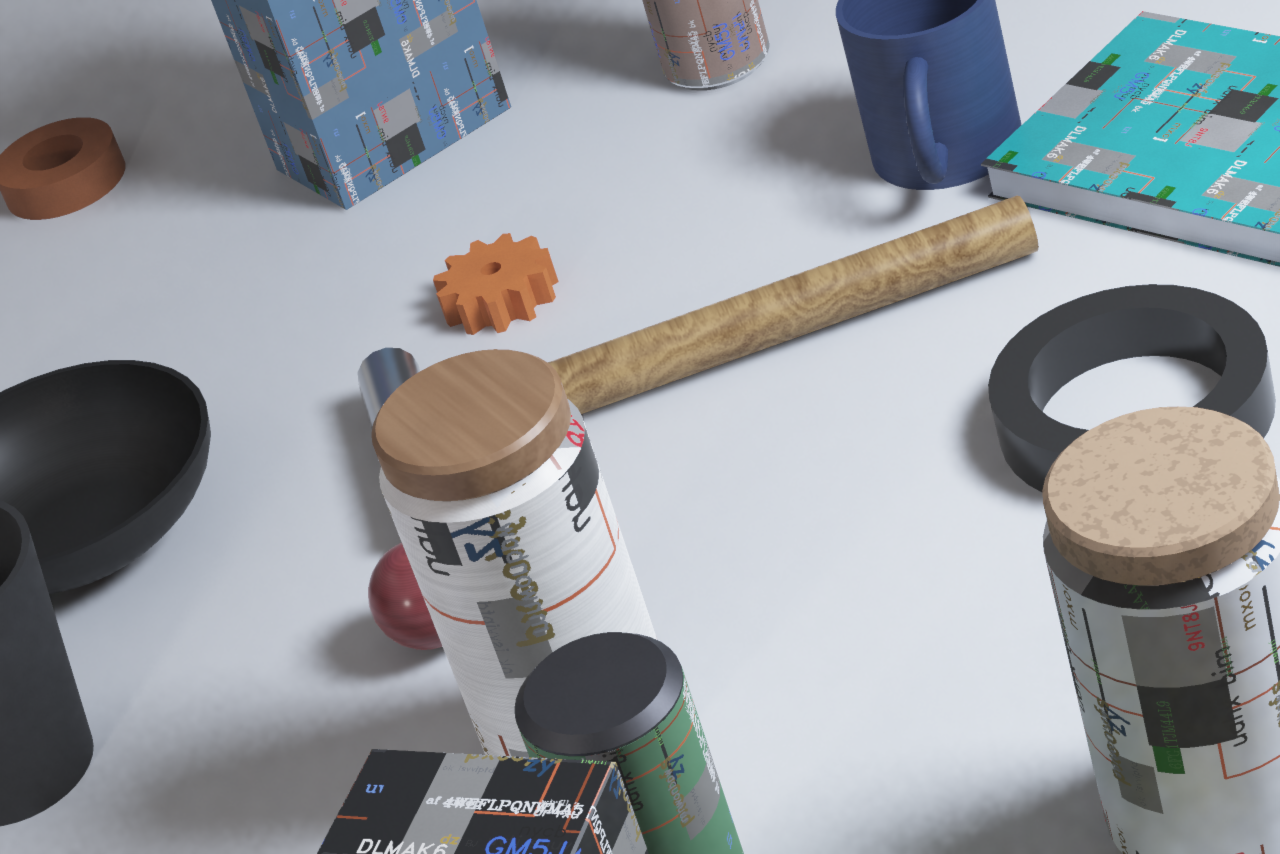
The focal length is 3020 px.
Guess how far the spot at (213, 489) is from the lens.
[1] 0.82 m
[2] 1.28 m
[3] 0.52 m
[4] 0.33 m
[2] 1.28 m
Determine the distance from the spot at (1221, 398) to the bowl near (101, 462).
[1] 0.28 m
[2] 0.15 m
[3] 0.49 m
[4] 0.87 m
[3] 0.49 m
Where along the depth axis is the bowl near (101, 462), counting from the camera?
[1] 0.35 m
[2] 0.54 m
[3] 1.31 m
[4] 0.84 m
[3] 1.31 m
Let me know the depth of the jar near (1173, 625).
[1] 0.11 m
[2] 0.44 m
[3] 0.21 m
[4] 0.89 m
[4] 0.89 m
